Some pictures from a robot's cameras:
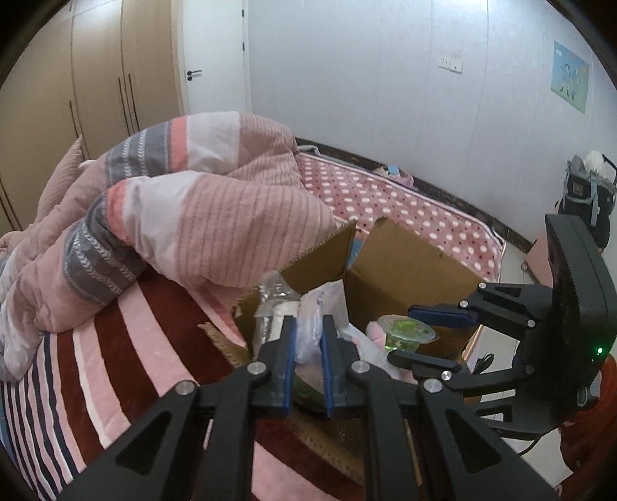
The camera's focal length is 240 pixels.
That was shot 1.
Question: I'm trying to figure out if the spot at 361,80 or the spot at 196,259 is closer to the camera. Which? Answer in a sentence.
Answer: Looking at the spot at 361,80 and the spot at 196,259, the camera sits closer to the spot at 196,259.

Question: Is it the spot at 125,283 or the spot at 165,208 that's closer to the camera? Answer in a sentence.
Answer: In this photo, of the spot at 125,283 and the spot at 165,208, the one closer to the camera is the spot at 165,208.

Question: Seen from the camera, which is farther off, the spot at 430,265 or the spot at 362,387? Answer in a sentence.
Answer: Between the spot at 430,265 and the spot at 362,387, the object deeper in the scene is the spot at 430,265.

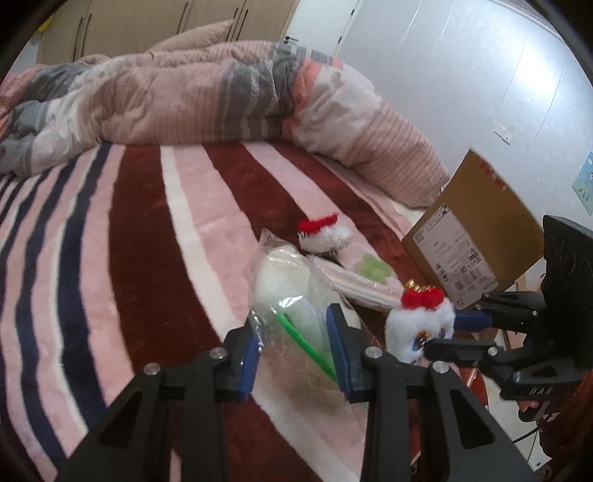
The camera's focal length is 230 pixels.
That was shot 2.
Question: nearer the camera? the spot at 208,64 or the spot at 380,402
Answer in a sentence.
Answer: The nearer to the camera, of the spot at 208,64 and the spot at 380,402, is the spot at 380,402.

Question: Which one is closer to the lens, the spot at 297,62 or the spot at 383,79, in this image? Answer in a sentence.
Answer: Of the two, the spot at 297,62 and the spot at 383,79, the one nearest the camera is the spot at 297,62.

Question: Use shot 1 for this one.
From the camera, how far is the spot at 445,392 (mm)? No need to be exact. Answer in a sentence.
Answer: The spot at 445,392 is at a depth of 61 millimeters.

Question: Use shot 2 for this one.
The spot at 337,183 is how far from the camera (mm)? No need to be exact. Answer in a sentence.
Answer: In camera coordinates, the spot at 337,183 has a depth of 373 millimeters.

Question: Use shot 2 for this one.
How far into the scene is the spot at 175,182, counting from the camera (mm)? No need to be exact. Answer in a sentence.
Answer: The spot at 175,182 is at a depth of 259 millimeters.

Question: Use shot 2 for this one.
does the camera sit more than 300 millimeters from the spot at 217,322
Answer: no

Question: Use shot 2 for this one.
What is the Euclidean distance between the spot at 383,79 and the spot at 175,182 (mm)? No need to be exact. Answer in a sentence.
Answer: A string stretched from the spot at 383,79 to the spot at 175,182 would measure 2553 millimeters.

